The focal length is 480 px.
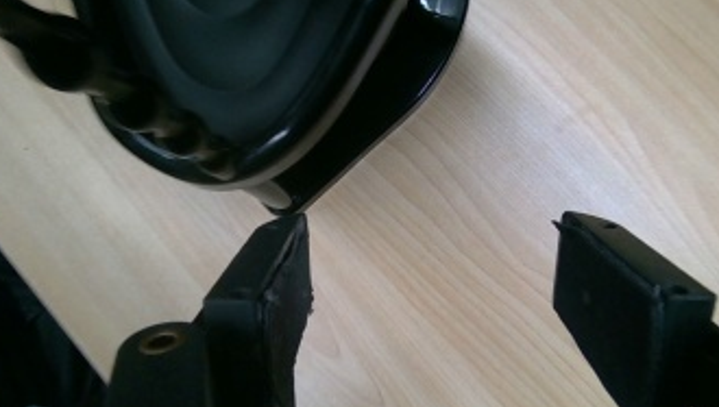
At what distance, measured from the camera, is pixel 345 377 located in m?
0.285

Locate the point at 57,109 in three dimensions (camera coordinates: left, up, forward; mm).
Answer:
(201, 63, 332)

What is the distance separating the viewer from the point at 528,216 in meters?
0.286

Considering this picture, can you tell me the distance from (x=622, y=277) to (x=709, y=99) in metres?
0.284

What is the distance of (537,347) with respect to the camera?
274mm

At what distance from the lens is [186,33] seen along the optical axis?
0.208m

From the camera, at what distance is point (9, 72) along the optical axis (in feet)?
1.117

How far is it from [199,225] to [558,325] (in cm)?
23.1

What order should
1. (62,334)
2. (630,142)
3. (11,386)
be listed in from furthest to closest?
(62,334), (11,386), (630,142)

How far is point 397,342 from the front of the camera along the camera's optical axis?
11.18 inches

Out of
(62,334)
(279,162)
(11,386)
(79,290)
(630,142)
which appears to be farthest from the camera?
(62,334)

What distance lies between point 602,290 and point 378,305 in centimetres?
21.4

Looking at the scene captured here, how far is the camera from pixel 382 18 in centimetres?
16.8

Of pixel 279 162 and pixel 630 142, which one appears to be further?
pixel 630 142

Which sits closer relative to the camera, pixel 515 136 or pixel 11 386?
pixel 515 136

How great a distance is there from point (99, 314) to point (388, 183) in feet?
0.657

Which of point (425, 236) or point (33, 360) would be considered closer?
point (425, 236)

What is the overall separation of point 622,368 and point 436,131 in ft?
0.774

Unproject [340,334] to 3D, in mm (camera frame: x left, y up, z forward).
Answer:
(11, -80, 288)

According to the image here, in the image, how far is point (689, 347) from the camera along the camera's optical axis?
66 mm

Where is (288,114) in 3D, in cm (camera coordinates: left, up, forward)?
(2.7, 3.4, 18.4)

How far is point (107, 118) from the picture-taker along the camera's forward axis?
0.681 feet

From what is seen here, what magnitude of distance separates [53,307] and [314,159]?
0.629ft
